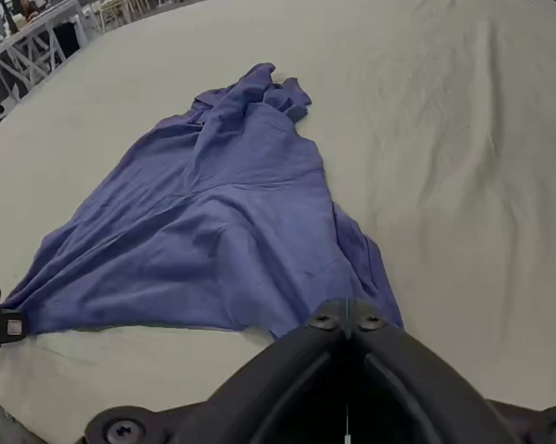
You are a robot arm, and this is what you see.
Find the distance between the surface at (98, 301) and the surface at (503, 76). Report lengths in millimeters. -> Around 621 mm, point to point.
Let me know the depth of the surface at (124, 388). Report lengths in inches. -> I'd estimate 10.0 in.
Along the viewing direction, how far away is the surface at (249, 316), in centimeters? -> I'd estimate 26.2 cm.
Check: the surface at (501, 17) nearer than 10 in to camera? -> No
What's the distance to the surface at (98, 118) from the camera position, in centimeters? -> Roughly 61.5 cm from the viewpoint.
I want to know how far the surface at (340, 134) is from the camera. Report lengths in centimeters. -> Around 38.0 cm.
